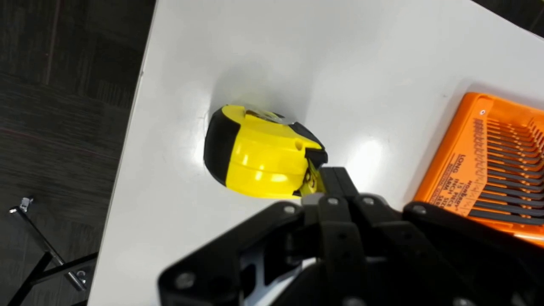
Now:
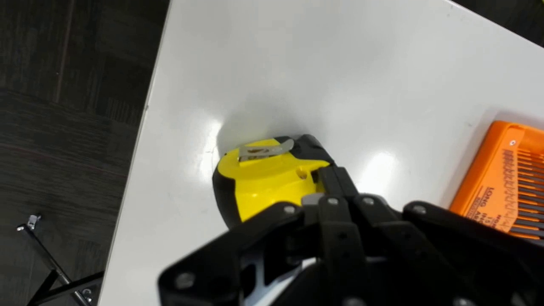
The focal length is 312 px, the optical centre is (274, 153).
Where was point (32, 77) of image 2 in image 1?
[21, 58]
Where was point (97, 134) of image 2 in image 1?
[89, 116]
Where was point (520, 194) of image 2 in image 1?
[489, 161]
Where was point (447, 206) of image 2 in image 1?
[424, 173]
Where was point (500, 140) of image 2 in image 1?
[470, 109]
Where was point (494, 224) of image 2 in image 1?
[465, 190]
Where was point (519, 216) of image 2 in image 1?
[488, 182]
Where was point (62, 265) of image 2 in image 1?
[56, 247]
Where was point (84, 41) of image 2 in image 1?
[74, 22]
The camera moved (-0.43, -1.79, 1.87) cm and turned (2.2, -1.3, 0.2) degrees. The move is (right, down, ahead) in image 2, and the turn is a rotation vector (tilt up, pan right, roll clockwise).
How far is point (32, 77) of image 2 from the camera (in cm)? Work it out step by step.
Match in image 1: (21, 58)
Lens distortion: small
Without the rotation = (21, 58) rotated by (-2.2, 1.3, -0.2) degrees = (35, 73)
Parallax in y = 73 - 77 = -4 px, too small to triangulate
Depth by eye ≈ 117.5 cm
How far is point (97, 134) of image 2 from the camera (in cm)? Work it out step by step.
Match in image 1: (89, 116)
Lens distortion: small
Without the rotation = (89, 116) rotated by (-2.2, 1.3, -0.2) degrees = (99, 129)
Parallax in y = 129 - 134 = -5 px, too small to triangulate
Depth by eye ≈ 128.6 cm
